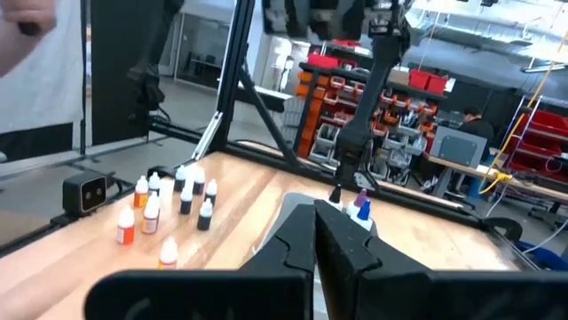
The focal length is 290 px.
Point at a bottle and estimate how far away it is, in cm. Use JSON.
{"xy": [125, 231], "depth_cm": 35.3}
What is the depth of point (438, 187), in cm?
232.6
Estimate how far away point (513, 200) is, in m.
3.494
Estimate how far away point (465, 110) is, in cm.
346.8
